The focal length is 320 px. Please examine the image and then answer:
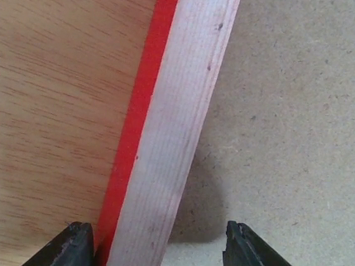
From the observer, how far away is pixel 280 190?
0.123m

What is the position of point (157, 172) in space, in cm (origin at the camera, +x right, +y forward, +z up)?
(-0.5, 8.4, -1.0)

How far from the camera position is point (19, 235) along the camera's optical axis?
0.094 metres

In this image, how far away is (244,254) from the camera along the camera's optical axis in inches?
3.17

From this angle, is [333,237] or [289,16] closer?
[289,16]

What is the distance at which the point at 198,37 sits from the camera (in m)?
0.079

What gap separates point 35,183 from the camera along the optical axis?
92mm

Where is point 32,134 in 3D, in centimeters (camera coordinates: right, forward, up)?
(-4.1, 8.8, -0.1)

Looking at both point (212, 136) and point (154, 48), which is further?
point (212, 136)

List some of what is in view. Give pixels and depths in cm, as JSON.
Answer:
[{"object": "backing board", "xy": [309, 95], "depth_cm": 11.7}]

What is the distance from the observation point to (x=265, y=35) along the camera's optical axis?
10.6cm

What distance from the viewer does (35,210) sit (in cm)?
9.4

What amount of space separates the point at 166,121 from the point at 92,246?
0.044 metres

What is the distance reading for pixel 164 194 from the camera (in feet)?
0.279

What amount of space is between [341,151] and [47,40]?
11.3cm

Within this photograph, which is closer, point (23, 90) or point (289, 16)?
point (23, 90)

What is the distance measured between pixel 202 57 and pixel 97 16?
0.104 ft
